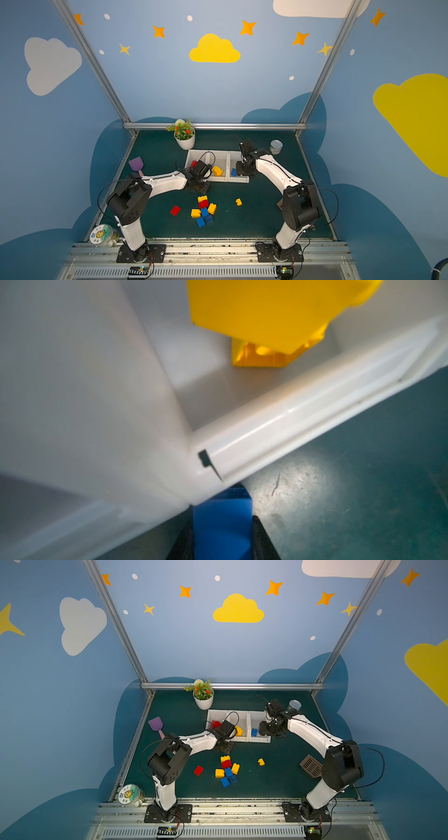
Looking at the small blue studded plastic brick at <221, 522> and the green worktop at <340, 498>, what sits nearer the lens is the small blue studded plastic brick.
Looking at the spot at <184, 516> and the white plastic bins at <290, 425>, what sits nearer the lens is the white plastic bins at <290, 425>.
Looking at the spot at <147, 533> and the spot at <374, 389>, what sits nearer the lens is the spot at <374, 389>.
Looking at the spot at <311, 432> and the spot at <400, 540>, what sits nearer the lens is the spot at <311, 432>.
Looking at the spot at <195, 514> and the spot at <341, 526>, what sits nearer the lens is the spot at <195, 514>.
